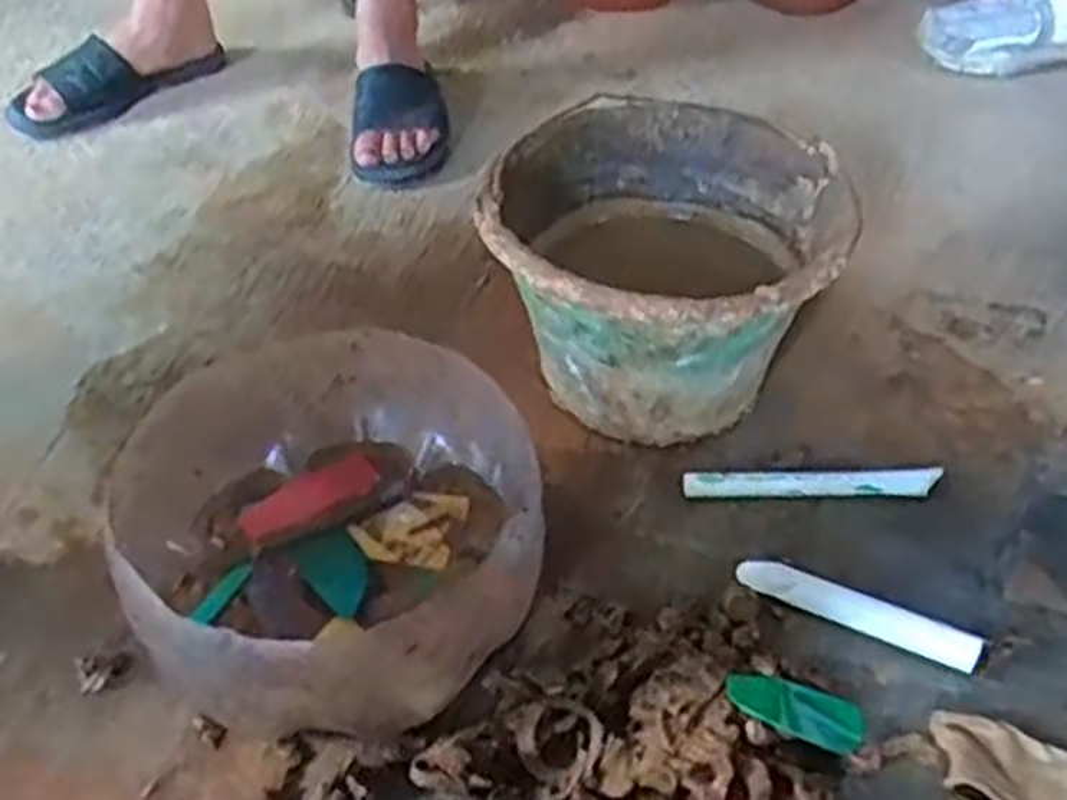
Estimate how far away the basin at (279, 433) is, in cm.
67.0
